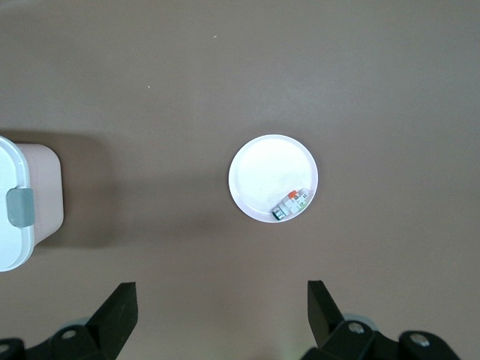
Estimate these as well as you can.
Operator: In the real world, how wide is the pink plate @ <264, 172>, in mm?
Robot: about 187 millimetres
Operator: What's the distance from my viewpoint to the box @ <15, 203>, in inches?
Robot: about 18.6 inches
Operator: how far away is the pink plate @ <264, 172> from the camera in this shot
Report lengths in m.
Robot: about 0.612 metres
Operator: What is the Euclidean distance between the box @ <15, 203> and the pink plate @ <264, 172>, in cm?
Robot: about 44.6 centimetres
